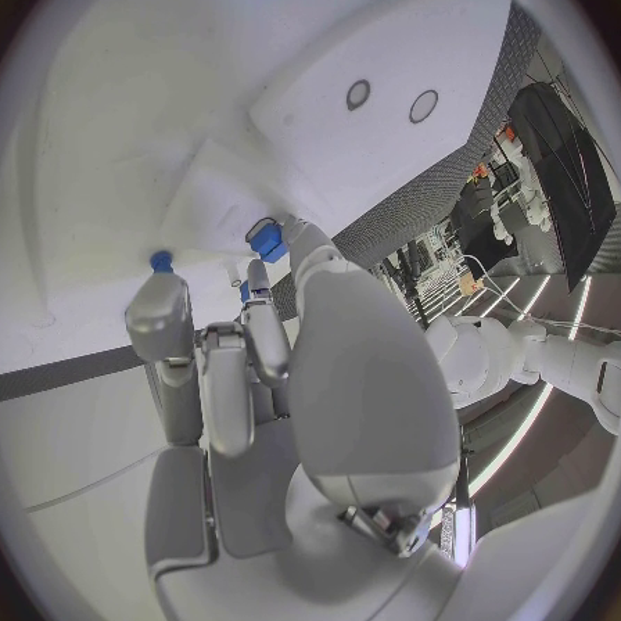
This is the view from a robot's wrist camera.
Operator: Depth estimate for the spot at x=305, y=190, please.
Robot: around 0.112 m
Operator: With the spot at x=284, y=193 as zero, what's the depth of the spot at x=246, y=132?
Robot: around -0.043 m
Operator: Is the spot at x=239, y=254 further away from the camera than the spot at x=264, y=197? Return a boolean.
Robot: true
